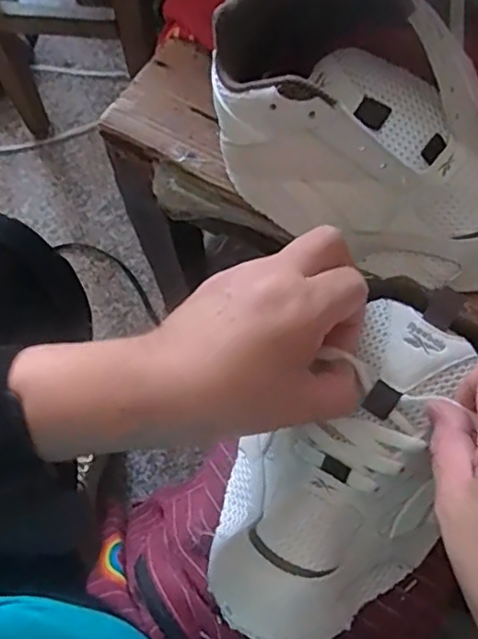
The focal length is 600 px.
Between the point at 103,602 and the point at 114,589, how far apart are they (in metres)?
0.010

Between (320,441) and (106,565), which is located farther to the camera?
(106,565)

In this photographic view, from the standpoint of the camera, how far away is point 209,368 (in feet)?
0.905

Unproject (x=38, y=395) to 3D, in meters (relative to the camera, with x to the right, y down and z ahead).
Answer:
(-0.089, 0.034, 0.267)

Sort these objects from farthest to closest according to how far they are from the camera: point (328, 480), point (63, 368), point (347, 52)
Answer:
point (347, 52)
point (328, 480)
point (63, 368)

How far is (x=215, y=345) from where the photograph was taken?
0.916 ft

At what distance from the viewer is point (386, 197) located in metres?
0.360

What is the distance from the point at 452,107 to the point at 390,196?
2.39 inches

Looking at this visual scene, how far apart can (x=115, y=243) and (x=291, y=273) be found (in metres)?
0.664

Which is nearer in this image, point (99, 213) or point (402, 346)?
point (402, 346)

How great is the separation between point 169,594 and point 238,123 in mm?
282

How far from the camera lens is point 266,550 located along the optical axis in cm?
30.7

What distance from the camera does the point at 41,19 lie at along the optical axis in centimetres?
72.4

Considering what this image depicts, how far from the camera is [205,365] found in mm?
277

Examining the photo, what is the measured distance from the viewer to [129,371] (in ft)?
0.917

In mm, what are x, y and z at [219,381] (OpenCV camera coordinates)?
(-9, 28, 274)

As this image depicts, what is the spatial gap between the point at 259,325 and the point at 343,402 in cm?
6.4

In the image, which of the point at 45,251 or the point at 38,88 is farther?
the point at 38,88

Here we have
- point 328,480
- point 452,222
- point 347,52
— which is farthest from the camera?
point 347,52

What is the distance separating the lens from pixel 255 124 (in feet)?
1.135

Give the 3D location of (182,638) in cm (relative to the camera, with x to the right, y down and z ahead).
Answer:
(-3.3, 18.5, 34.0)

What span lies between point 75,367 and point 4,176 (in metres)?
0.795

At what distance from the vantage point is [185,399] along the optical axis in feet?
0.898
